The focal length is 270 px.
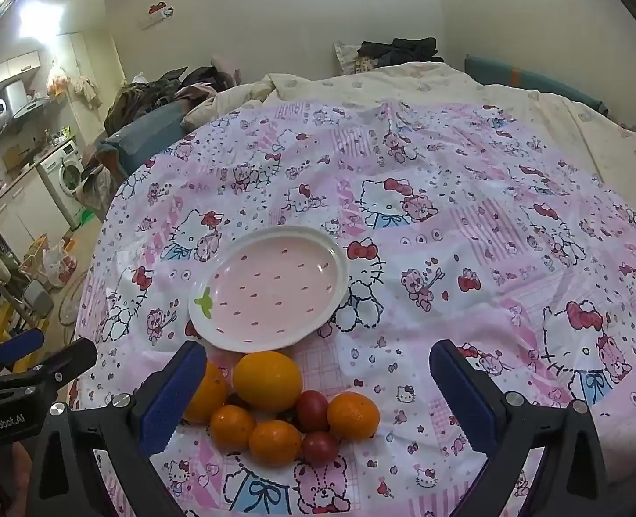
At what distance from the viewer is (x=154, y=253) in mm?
385

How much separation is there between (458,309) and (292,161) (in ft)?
1.419

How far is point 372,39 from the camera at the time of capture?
3.968 feet

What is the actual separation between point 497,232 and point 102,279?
662 mm

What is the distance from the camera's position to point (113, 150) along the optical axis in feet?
1.407

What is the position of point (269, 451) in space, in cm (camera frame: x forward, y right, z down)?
(16.9, -3.8, 15.0)

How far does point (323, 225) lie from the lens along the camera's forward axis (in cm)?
39.8

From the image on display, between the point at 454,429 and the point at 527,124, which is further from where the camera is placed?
the point at 527,124

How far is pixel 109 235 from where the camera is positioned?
42.7cm

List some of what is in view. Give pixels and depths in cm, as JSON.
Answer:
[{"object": "pink strawberry-pattern plate", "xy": [206, 324], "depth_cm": 27.8}, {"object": "cloth", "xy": [483, 246], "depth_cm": 29.9}]

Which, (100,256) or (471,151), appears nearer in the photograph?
(100,256)

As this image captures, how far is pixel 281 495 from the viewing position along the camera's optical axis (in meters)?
0.154

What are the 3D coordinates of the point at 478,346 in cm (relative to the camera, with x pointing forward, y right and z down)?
(22.9, 16.3, 8.8)

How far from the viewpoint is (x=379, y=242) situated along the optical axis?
345 mm

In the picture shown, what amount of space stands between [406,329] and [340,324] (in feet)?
0.225

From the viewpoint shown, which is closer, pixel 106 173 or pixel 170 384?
pixel 170 384

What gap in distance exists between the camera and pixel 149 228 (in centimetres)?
43.2
